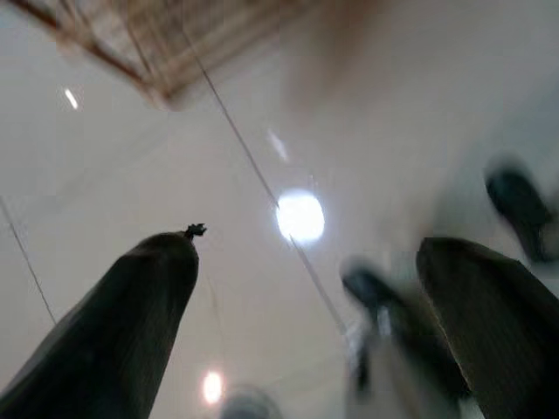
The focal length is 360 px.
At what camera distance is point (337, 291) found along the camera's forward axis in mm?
658

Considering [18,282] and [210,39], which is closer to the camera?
[210,39]

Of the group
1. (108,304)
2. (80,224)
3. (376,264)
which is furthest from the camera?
(80,224)

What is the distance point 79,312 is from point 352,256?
61.6 centimetres

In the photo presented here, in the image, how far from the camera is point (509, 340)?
0.065m

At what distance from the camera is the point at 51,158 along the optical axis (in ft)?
2.719

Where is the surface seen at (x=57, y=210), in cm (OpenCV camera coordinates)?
(-52.8, 0.7, 82.8)

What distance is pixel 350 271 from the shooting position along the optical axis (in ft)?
2.128

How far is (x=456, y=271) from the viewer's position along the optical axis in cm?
8.3

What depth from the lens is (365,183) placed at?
25.67 inches

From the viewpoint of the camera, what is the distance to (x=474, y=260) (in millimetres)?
78

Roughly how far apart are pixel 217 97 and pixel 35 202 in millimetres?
526

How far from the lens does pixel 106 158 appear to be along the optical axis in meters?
0.785

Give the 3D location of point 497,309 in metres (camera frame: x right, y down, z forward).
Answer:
(0.042, 0.020, 0.068)

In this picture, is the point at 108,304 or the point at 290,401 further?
the point at 290,401

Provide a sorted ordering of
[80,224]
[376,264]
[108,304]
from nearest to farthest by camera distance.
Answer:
[108,304]
[376,264]
[80,224]

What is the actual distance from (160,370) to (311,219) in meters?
0.595

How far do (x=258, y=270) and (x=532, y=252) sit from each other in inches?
18.45

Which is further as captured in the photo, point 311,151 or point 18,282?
point 18,282

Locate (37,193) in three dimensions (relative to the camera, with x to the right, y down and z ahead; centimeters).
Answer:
(-58.1, -3.5, 84.0)

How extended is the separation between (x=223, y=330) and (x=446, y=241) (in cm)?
68.7

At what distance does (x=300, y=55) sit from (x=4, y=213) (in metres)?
0.796

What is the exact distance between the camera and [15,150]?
0.852 meters
